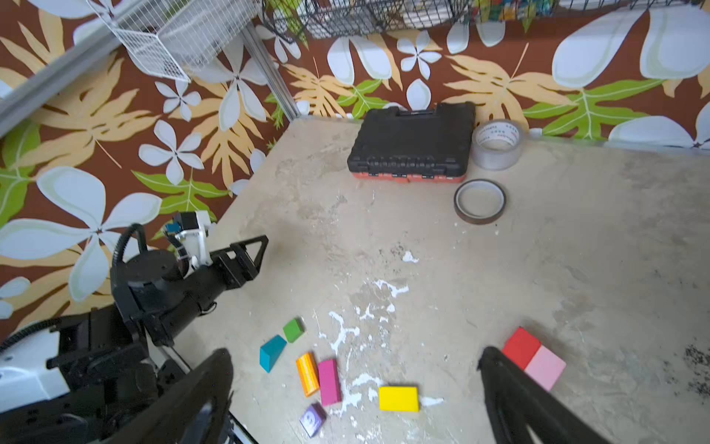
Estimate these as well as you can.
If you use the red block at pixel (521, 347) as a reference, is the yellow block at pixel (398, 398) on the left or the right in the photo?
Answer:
left
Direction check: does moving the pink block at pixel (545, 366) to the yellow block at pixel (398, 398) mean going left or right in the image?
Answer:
left
